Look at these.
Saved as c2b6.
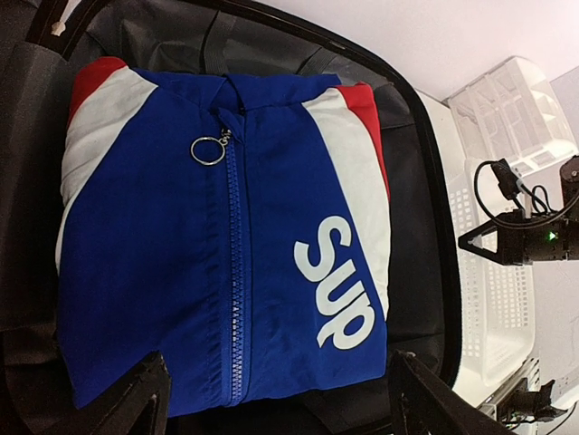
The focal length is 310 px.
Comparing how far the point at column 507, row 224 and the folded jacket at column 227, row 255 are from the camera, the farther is the point at column 507, row 224.
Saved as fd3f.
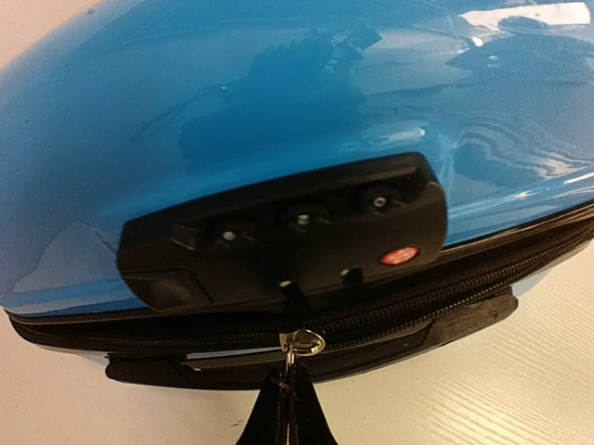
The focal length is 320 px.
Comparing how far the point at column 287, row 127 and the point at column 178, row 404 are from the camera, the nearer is the point at column 287, row 127.
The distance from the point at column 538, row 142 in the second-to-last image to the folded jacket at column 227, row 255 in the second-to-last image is 27 in.
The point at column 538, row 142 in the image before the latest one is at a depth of 19 in.
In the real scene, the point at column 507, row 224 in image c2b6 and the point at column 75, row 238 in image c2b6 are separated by 16 in, point to point.
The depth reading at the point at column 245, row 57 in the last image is 2 in.
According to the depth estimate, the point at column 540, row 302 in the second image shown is 7 in from the camera.
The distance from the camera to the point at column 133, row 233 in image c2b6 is 6 in.
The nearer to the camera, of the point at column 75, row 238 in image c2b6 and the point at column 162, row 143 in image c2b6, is the point at column 75, row 238 in image c2b6.
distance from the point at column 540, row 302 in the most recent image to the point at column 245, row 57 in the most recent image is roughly 10 in
